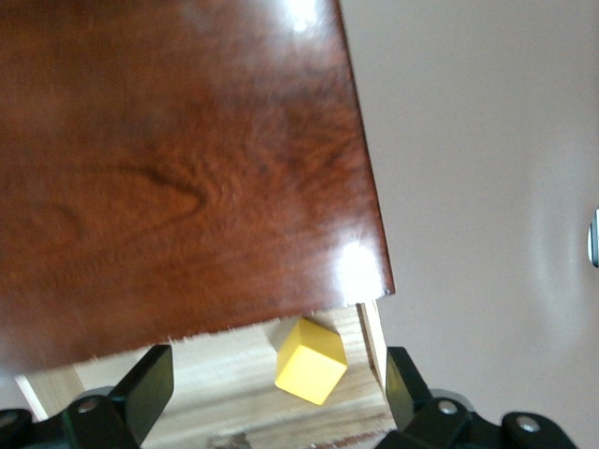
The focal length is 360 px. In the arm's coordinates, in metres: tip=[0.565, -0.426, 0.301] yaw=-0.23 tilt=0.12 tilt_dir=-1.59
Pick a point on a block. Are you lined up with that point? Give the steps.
Block: pixel (311, 359)
Spot straight below the gripper: (284, 287)
Offset right in the image: about 0.020 m
Offset up in the image: about -0.087 m
Image right, in the arm's axes = (cos(yaw), sin(yaw)) = (cos(-0.23), sin(-0.23)) = (0.974, -0.228)
Image up, in the arm's axes = (-sin(yaw), cos(yaw)) = (0.228, 0.974)
Move = offset right * image right + offset up * image up = 0.020 * (0.974, -0.228) + (-0.087) * (0.228, 0.974) = (0.000, -0.089) m
New position = tip + move = (0.565, -0.426) + (0.000, -0.089) = (0.565, -0.515) m
Length of the move = sqrt(0.000^2 + (-0.089)^2) = 0.089 m
Lined up (within 0.02 m)? 0.089 >= 0.02, so no
